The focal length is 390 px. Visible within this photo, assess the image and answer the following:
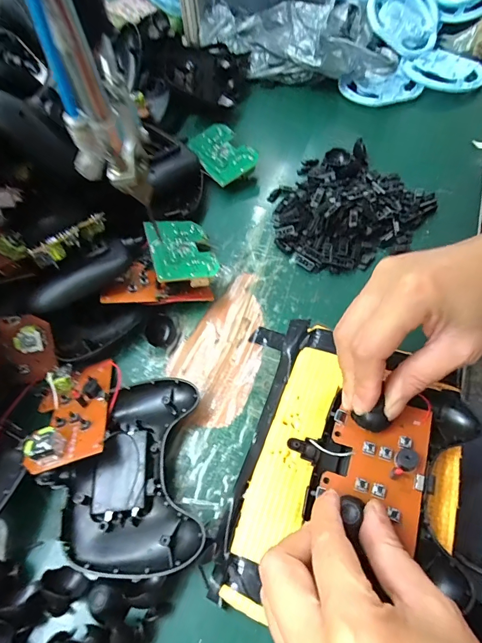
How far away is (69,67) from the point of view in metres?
0.153

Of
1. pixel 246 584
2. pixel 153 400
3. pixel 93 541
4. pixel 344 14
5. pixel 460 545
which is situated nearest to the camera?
pixel 246 584

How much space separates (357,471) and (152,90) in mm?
492

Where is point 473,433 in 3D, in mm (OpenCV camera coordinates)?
(144, 70, 239)

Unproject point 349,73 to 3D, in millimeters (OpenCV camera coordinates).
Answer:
(136, -309, 483)

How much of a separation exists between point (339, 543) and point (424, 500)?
0.079 meters

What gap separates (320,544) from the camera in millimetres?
174

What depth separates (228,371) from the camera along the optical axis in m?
0.313

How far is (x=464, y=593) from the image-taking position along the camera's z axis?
0.194 metres

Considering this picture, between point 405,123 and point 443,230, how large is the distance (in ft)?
0.600

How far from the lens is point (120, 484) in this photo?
0.257 meters

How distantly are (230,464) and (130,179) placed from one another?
19.6cm

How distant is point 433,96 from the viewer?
0.484m

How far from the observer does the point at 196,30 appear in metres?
0.576

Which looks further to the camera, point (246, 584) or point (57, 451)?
point (57, 451)

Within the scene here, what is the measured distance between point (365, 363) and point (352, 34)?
1.577 ft

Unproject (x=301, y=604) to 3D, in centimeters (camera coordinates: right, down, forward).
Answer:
(2.5, 11.8, 16.1)

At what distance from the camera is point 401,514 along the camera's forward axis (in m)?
0.217

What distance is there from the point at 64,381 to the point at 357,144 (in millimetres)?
372

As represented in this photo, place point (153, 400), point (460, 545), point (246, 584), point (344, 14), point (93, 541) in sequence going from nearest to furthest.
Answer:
point (246, 584) < point (93, 541) < point (153, 400) < point (460, 545) < point (344, 14)

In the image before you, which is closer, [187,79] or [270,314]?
[270,314]

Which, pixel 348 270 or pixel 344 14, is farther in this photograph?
pixel 344 14

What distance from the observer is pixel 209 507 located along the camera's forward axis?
0.259 metres
